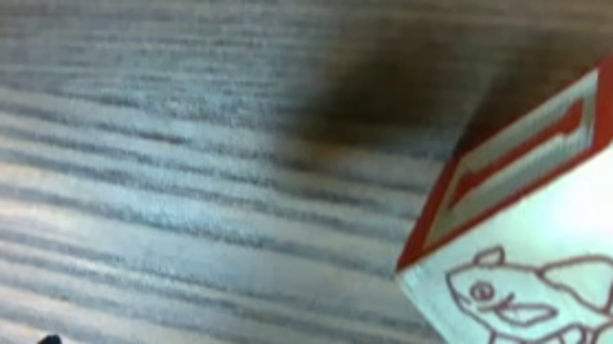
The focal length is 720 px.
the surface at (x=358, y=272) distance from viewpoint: 118 mm
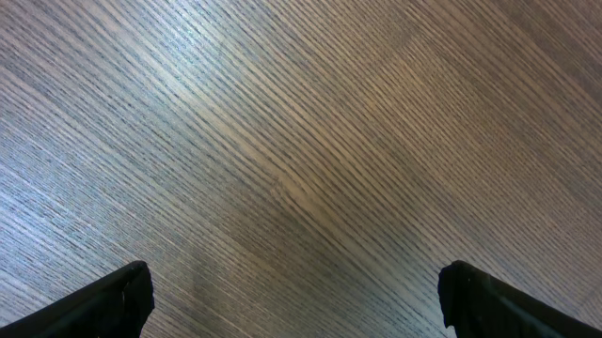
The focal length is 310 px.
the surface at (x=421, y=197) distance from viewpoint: 146 mm
